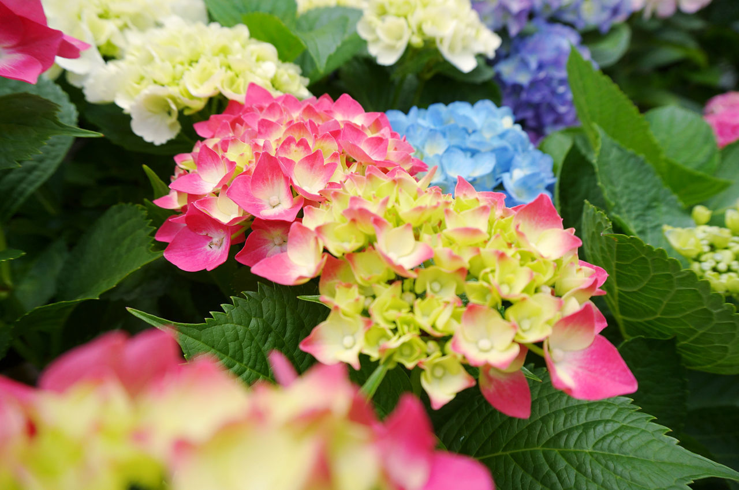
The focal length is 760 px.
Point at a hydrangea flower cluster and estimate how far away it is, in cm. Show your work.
Location: (452, 287)
Opposite edges: (275, 229), (635, 382)
Size in the image = √((635 − 275)² + (382 − 229)²) = 391 px
Actual size ≈ 17.6 cm
Depth = focal length × actual size / size in the image = 760 × 17.6 / 391 = 34.2 cm
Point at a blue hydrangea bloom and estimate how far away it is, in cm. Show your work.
Location: (477, 149)
Opposite edges: (388, 110), (553, 181)
Size in the image = √((553 − 388)² + (181 − 110)²) = 180 px
Actual size ≈ 12.3 cm
Depth = focal length × actual size / size in the image = 760 × 12.3 / 180 = 51.9 cm
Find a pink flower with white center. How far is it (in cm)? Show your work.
Location: (586, 358)
Opposite edges: (559, 321), (612, 395)
Size in the image = √((612 − 559)² + (395 − 321)²) = 91 px
Actual size ≈ 4.1 cm
Depth = focal length × actual size / size in the image = 760 × 4.1 / 91 = 34.2 cm
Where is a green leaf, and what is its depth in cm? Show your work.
Location: (251, 330)
Opposite edges: (129, 311), (327, 315)
Size in the image = √((327 − 129)² + (315 − 311)²) = 198 px
Actual size ≈ 9.9 cm
Depth = focal length × actual size / size in the image = 760 × 9.9 / 198 = 38.0 cm
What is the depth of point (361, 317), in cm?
33.1
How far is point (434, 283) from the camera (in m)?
0.342
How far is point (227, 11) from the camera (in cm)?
63.2
